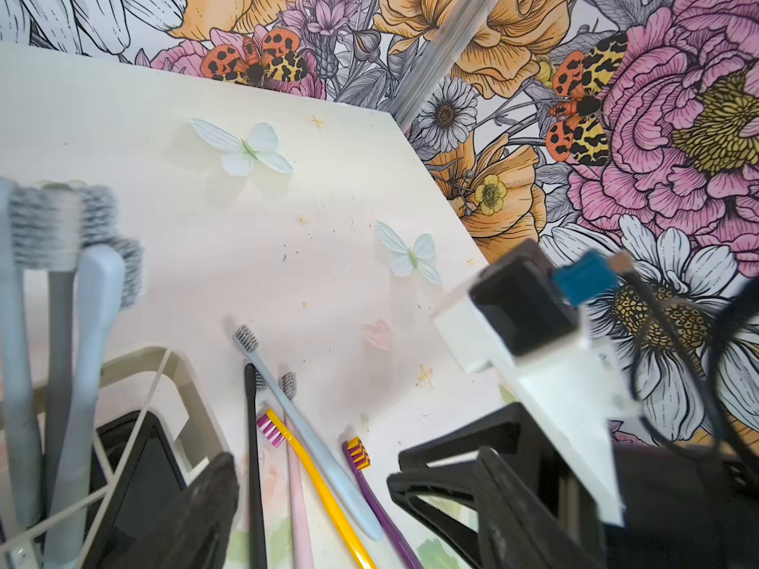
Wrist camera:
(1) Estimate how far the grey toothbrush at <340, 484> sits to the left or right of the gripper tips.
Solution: 1.4 cm to the left
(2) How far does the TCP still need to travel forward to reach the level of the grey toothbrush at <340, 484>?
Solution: 10.8 cm
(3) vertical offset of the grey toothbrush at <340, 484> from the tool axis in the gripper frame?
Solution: 16.6 cm down
